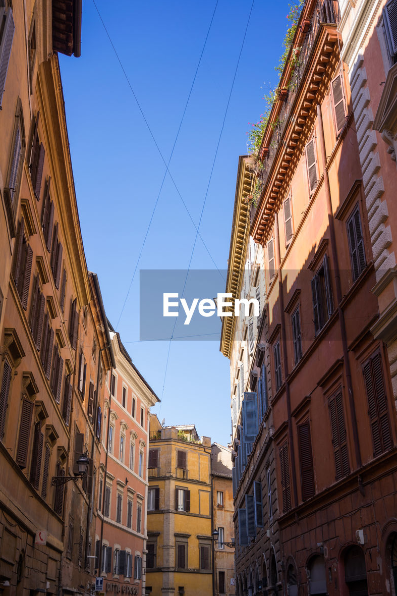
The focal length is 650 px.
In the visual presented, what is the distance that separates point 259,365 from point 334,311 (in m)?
9.73

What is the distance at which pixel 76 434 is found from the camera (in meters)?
23.7

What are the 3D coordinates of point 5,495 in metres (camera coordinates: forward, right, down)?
(12.28, -3.66, 3.76)

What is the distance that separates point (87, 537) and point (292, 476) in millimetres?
14036

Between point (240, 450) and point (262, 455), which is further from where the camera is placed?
point (240, 450)

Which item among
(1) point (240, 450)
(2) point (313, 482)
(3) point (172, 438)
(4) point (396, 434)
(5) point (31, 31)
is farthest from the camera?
(3) point (172, 438)

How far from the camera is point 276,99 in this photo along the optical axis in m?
19.9

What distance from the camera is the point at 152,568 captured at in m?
50.8

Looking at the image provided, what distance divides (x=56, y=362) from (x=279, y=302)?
7.09m

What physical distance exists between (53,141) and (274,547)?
13.6 meters

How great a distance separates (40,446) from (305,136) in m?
11.1

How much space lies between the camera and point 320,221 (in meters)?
16.1

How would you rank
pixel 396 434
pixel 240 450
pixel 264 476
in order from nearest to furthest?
pixel 396 434 → pixel 264 476 → pixel 240 450

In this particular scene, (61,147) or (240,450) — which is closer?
(61,147)

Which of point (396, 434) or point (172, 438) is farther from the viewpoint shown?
point (172, 438)

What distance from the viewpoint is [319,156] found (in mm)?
16607

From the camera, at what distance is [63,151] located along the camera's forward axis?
18.5m

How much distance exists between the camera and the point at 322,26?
15.3 meters

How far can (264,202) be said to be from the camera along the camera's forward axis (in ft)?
71.9

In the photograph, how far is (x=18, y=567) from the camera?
47.5 ft

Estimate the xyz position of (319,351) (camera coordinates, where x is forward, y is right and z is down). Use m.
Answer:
(15.30, 2.87, 1.28)

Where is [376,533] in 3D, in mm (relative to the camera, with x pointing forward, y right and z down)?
(11104, 3075, 4068)

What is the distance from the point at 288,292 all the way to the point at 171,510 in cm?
3793
